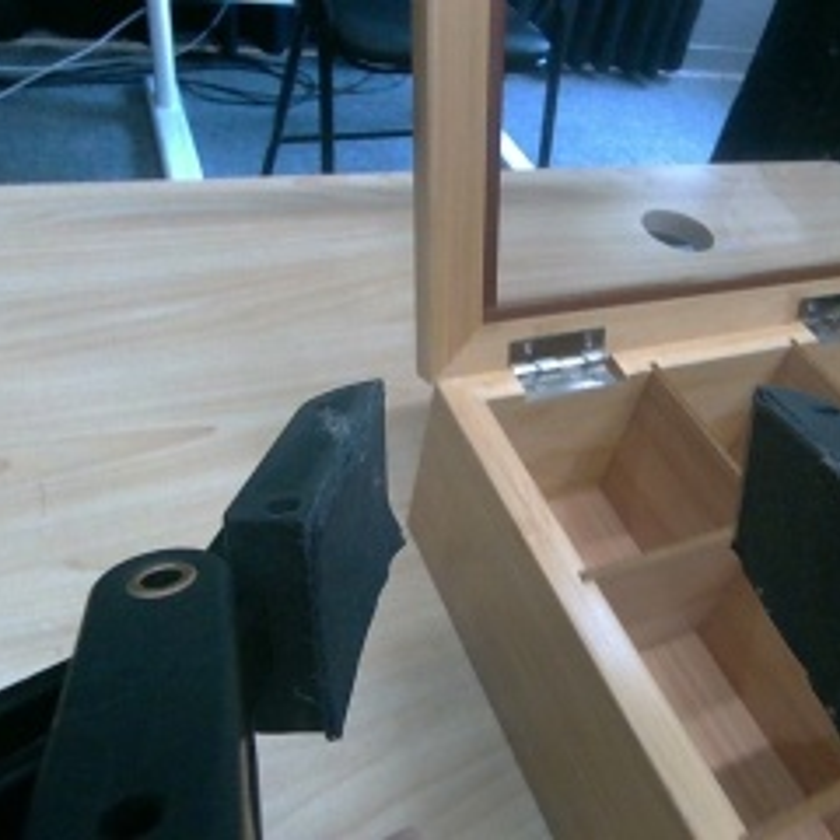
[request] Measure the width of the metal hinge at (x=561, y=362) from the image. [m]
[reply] 0.019
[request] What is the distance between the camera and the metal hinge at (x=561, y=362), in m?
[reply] 0.261
